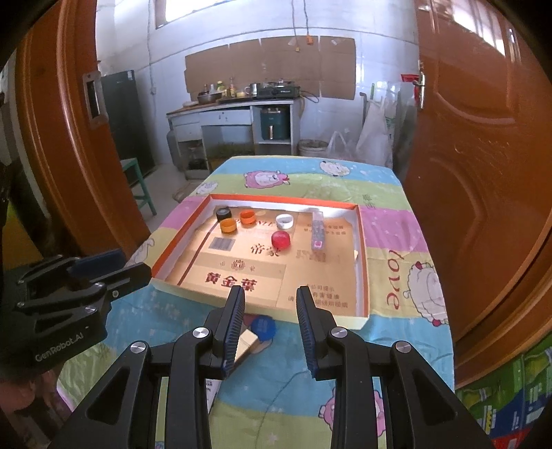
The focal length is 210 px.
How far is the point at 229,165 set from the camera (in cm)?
63.6

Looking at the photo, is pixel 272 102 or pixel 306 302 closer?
pixel 306 302

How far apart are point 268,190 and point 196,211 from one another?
180mm

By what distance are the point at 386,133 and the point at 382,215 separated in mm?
1097

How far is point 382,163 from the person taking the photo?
1.245 metres

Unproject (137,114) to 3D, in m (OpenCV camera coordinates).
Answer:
(-1.715, -1.560, 1.987)

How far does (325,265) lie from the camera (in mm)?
305

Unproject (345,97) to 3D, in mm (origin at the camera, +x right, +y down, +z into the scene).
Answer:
(692, -1302, 1606)

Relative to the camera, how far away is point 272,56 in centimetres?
150.3

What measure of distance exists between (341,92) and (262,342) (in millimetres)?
2111

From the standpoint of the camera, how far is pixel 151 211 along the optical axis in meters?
1.706

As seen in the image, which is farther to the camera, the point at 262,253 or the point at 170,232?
the point at 170,232

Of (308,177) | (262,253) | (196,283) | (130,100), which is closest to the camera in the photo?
(196,283)

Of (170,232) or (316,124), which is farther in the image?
(316,124)

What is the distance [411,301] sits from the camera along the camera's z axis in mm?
244

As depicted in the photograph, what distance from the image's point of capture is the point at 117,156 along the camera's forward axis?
0.284 m

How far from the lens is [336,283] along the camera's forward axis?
280 millimetres

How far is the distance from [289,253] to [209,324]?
248 mm

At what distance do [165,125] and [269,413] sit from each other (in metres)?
2.941

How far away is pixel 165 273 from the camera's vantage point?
30.4 cm

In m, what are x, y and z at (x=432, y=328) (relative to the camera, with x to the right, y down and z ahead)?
(0.214, 0.124, 0.206)

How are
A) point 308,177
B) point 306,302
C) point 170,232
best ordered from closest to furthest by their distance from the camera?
point 306,302 < point 170,232 < point 308,177

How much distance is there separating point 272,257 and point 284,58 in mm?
2077
